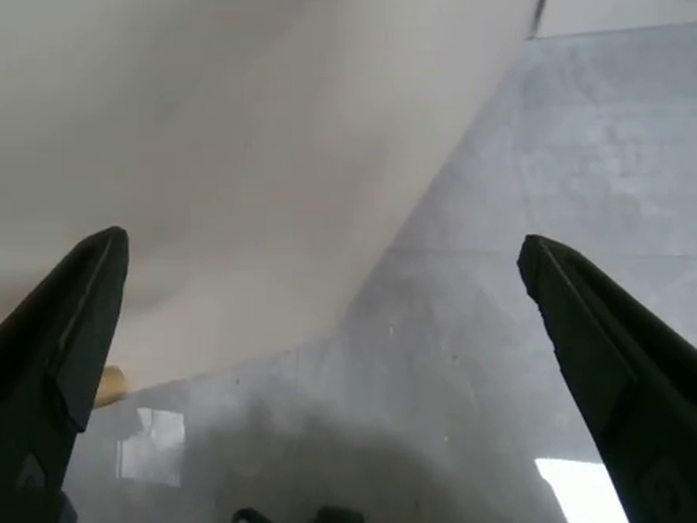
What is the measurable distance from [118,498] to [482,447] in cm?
55.6

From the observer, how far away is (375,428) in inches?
27.31

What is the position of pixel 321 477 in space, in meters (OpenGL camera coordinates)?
(-0.038, -0.294, -0.710)

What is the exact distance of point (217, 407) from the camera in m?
0.744

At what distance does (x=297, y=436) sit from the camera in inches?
28.27

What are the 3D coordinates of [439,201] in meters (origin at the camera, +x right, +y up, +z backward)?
(0.114, 0.076, -0.681)

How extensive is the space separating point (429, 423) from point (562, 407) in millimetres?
155

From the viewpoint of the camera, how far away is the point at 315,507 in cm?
71.2

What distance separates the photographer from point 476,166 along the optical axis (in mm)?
674

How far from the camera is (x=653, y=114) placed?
63.6 cm

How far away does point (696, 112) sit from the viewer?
62.8 centimetres

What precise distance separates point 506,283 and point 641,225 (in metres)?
0.160

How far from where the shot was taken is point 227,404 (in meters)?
0.741

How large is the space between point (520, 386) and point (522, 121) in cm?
32.2

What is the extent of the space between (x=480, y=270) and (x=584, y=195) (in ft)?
0.479

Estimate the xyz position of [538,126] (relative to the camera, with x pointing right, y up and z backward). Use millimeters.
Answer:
(228, 164, -662)

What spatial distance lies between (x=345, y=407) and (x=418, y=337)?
0.137 metres

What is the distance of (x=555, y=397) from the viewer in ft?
2.117
